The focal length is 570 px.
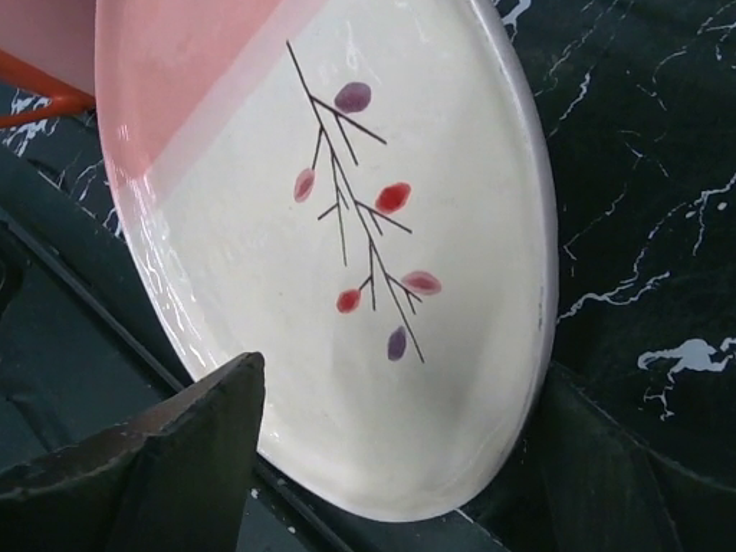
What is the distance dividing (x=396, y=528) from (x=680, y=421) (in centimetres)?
9.6

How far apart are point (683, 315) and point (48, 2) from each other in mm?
258

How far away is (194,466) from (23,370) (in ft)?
0.858

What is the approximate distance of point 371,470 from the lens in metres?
0.164

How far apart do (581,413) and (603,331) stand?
7.8cm

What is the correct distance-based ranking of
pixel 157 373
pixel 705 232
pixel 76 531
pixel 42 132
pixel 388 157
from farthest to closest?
pixel 42 132 → pixel 157 373 → pixel 705 232 → pixel 388 157 → pixel 76 531

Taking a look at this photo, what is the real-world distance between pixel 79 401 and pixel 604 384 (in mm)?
243

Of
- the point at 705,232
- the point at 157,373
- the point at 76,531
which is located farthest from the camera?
the point at 157,373

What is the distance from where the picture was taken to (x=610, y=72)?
19.5 cm

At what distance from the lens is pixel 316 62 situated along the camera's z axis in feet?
0.481

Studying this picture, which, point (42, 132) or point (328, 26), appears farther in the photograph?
point (42, 132)

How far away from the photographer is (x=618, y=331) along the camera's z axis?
16.8 centimetres

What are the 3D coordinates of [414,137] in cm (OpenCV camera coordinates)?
(1.1, -3.2, 13.3)

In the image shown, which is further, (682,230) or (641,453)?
(682,230)

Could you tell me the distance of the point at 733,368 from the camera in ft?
0.492

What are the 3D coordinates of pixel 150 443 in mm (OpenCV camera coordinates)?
(-34, 26, 89)

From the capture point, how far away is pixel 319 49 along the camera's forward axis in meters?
0.145

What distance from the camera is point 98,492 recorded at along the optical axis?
0.229 ft

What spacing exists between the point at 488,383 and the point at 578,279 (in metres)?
0.067

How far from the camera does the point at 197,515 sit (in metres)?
0.102

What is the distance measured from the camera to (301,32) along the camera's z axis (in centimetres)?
14.8

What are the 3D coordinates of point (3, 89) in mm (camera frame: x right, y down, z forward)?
(-268, -137, 431)
